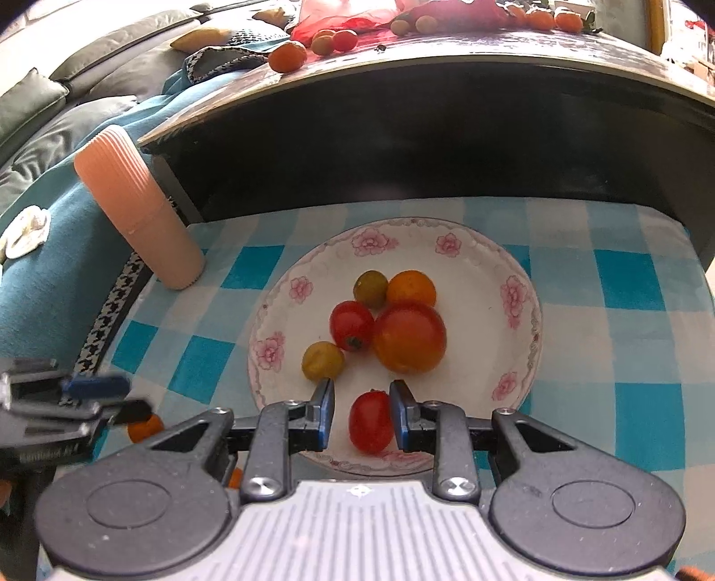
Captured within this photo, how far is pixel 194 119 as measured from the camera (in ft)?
0.822

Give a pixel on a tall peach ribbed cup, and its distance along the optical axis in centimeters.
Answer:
[139, 210], 24.3 centimeters

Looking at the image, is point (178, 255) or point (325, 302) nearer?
point (325, 302)

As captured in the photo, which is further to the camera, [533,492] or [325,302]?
[325,302]

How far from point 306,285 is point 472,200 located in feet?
0.528

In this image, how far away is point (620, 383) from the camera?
155 millimetres

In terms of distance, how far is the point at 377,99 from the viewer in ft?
0.701

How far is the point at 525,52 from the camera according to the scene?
15.2 cm

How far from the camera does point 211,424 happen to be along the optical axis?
0.265 ft

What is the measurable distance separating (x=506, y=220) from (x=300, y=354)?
0.195 metres

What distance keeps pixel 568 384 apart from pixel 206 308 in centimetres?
30.7

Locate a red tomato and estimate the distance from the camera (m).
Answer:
(370, 423), 0.162 m

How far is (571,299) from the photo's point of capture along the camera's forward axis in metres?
0.198

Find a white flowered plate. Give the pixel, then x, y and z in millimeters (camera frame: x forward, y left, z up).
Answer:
(474,250), at (217, -79, 41)

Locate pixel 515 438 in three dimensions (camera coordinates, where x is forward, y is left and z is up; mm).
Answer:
(72, -39, -32)

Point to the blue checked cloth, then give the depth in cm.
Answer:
(626, 277), 19.0 cm

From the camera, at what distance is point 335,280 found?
0.823ft

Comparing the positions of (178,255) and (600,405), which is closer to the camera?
(600,405)

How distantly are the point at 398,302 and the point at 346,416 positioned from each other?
7.4 centimetres

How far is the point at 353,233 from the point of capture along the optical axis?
25.1cm

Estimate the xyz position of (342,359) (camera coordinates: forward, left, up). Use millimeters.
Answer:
(203, 10, -30)
